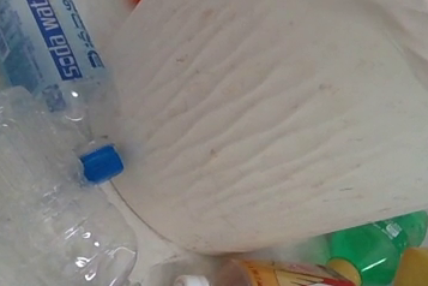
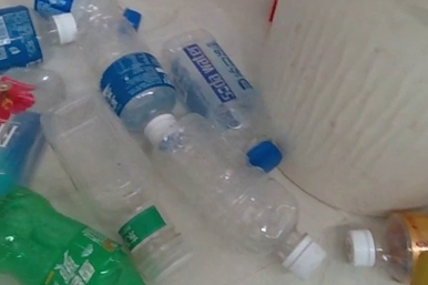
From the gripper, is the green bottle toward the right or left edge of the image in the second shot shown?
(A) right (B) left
B
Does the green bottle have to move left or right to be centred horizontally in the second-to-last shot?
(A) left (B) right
A
